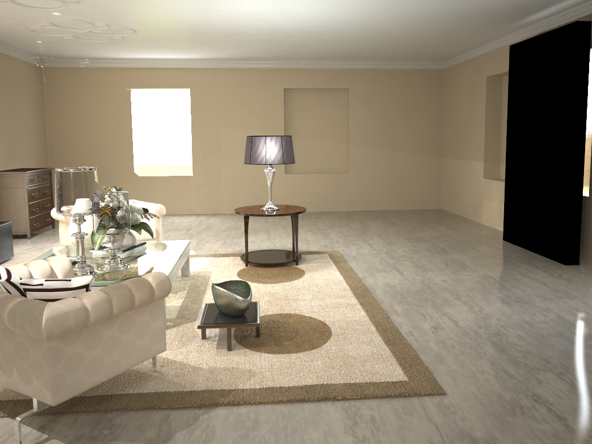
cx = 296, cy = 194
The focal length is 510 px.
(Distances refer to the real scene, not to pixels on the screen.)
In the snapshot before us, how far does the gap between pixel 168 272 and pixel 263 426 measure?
14.1ft

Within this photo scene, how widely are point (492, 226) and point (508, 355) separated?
415 centimetres

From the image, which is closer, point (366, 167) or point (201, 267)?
point (201, 267)

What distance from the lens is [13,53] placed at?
665cm

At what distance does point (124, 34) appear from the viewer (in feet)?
19.3

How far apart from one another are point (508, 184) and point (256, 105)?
13.0ft

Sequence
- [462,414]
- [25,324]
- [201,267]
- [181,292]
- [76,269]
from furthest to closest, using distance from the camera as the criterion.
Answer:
[201,267], [181,292], [76,269], [462,414], [25,324]

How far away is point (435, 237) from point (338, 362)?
3.66 metres

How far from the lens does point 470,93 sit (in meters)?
7.19

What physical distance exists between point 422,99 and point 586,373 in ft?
20.3

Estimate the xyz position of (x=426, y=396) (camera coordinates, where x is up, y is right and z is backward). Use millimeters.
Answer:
(-908, 590, -2305)

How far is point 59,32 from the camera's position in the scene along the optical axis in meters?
5.73

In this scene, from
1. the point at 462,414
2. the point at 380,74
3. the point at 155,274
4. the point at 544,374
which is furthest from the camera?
the point at 380,74

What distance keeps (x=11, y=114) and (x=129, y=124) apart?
1658 millimetres

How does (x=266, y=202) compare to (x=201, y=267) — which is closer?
(x=201, y=267)

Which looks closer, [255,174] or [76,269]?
[76,269]

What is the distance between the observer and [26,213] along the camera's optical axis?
239 inches

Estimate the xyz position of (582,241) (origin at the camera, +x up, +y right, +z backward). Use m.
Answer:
(-0.44, 2.68, -4.79)

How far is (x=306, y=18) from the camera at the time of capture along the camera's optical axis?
5182mm

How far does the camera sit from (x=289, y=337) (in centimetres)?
296

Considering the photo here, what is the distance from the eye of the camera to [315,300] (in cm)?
365

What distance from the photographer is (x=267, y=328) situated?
3119mm

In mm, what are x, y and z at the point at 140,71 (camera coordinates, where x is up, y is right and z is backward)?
(1861, -2366, -7774)
